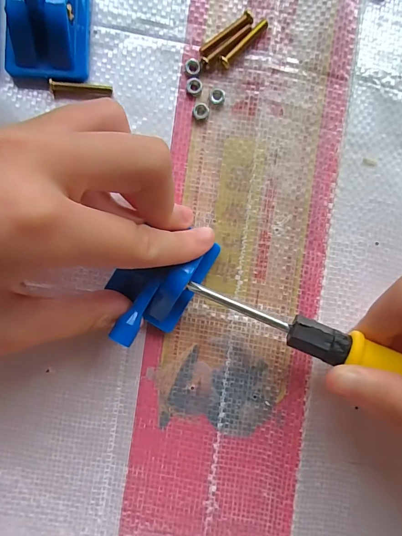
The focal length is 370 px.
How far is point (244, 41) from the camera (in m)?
0.158
